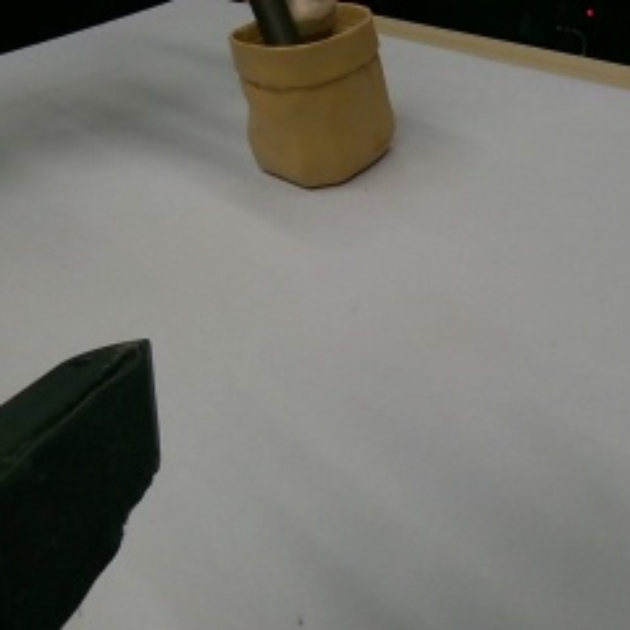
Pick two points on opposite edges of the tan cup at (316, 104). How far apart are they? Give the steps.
Real size ≈ 7.2 cm
Edges: (304, 46), (332, 182)
Apparent size = √((332 - 304)² + (182 - 46)²) = 139 px
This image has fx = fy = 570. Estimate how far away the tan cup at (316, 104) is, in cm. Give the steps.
Distance from the camera = focal length · real size / apparent size = 570 · 7.2 / 139 = 29.5 cm
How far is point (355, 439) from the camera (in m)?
0.198
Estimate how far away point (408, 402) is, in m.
0.207
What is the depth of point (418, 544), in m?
0.169
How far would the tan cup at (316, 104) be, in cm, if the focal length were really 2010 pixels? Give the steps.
Distance from the camera = focal length · real size / apparent size = 2010 · 7.2 / 139 = 104.1 cm
